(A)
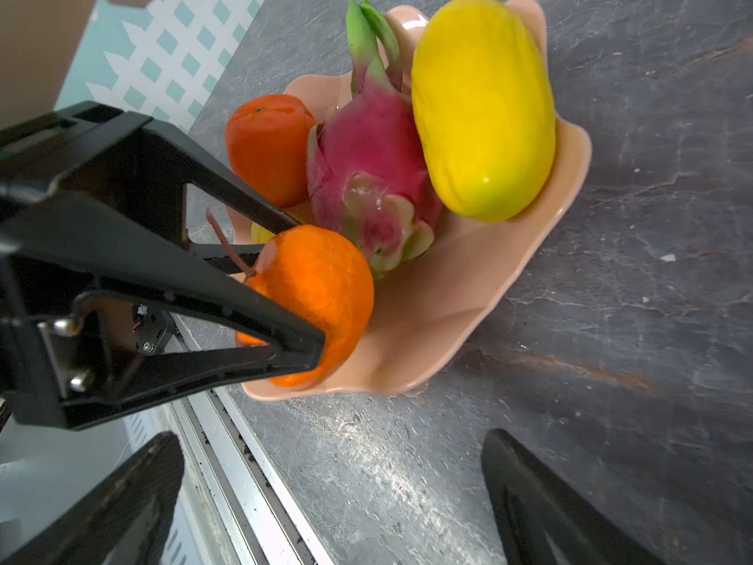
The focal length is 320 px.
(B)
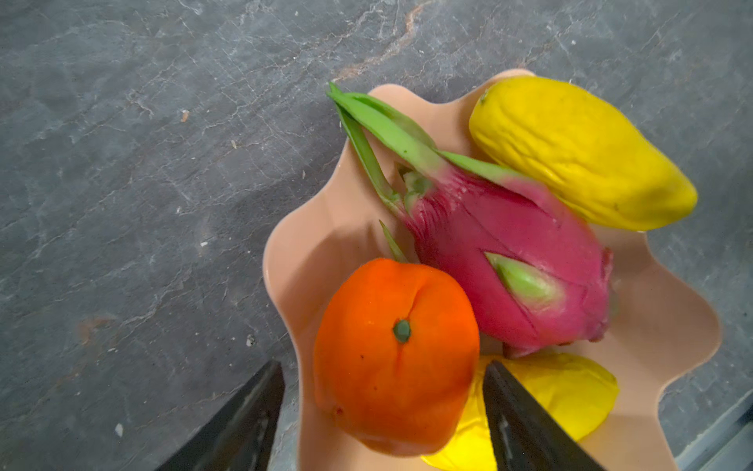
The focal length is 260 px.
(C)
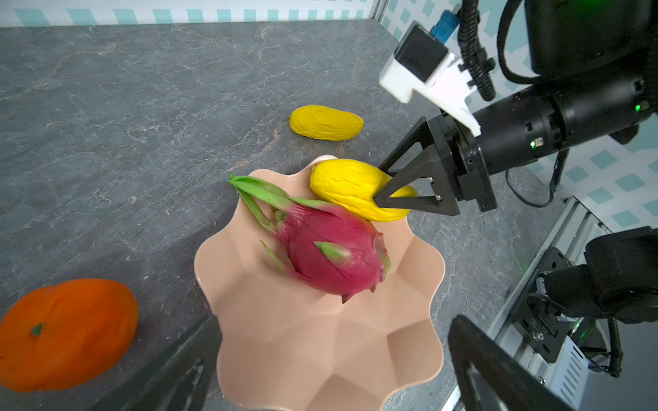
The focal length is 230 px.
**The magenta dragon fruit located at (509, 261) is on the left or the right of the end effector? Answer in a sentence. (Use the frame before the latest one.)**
Aligning the TCP with the magenta dragon fruit located at (509, 261) requires a shift to the right.

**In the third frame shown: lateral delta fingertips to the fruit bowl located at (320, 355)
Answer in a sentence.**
I need to move sideways to line up with the fruit bowl located at (320, 355), and the move is 0.4 inches to the left.

